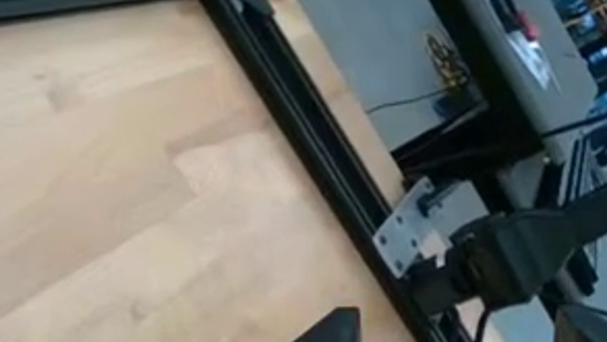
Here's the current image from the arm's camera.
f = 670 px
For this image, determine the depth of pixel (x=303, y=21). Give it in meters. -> 0.794 meters
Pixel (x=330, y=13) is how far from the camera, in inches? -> 111.4 inches
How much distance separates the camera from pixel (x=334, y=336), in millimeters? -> 92 millimeters
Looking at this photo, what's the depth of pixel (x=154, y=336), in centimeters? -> 43.9 centimeters
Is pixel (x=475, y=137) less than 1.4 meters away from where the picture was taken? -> yes
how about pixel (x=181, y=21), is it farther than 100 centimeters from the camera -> no
